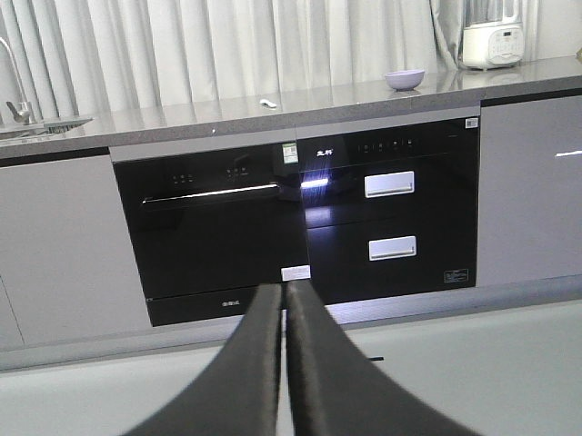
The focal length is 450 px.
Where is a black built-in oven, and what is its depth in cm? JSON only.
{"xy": [214, 236], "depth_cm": 152.1}
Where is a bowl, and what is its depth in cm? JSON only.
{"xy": [405, 81], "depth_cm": 149.2}
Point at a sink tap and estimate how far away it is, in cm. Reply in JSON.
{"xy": [25, 113], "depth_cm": 181.8}
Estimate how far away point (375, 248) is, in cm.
157.6
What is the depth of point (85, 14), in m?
1.912
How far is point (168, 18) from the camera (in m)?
1.887
